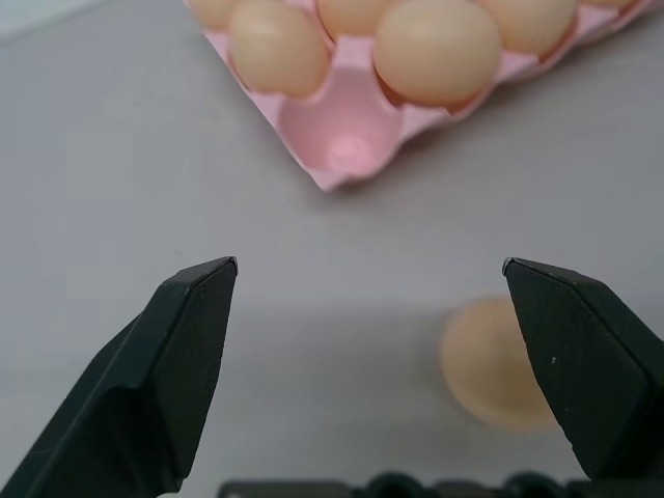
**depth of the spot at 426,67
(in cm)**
Roughly 14.7cm.

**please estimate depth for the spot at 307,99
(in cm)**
Approximately 17.0cm.

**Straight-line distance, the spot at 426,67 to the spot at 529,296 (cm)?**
Roughly 9.4cm.

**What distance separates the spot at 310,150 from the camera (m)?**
Roughly 0.169m.

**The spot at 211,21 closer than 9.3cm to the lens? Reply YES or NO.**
NO

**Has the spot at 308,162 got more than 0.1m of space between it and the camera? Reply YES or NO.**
YES

